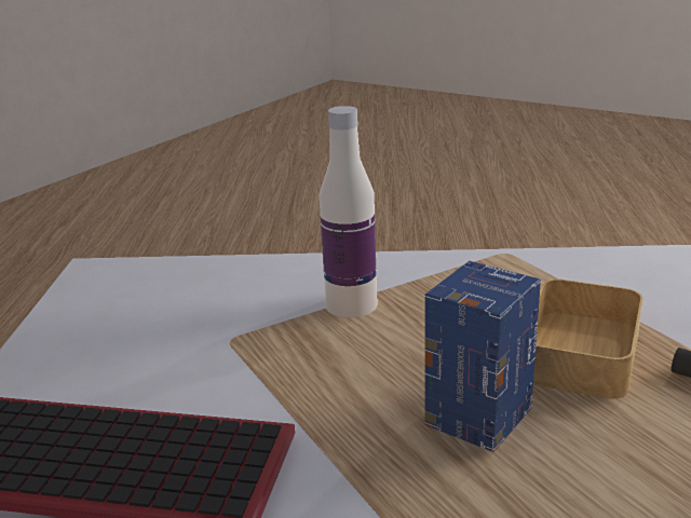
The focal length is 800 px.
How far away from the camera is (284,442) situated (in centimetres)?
68.5

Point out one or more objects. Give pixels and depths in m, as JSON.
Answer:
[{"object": "keyboard", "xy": [135, 462], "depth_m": 0.665}, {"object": "bottle", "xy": [348, 222], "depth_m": 0.851}, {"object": "tray", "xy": [588, 331], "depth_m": 0.846}, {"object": "box", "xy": [479, 353], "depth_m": 0.649}]

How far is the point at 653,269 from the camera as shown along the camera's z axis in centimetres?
97.8

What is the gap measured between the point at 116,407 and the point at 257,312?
0.21 meters

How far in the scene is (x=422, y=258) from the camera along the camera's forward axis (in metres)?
1.03

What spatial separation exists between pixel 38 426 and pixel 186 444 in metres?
0.14

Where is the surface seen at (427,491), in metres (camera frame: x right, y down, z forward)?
(0.066, 0.187, 0.642)

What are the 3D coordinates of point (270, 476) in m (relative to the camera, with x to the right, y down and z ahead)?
(-0.061, 0.176, 0.647)

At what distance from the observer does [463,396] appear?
67.8cm

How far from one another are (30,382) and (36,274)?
5.793 feet

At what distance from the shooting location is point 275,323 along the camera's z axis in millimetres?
898

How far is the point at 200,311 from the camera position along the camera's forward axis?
3.052ft

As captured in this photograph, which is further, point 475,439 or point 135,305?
point 135,305

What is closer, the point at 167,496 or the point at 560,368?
the point at 167,496

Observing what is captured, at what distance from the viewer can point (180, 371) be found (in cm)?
81.6

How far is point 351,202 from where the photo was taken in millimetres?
842

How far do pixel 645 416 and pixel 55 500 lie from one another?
509mm

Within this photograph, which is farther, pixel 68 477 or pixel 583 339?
pixel 583 339
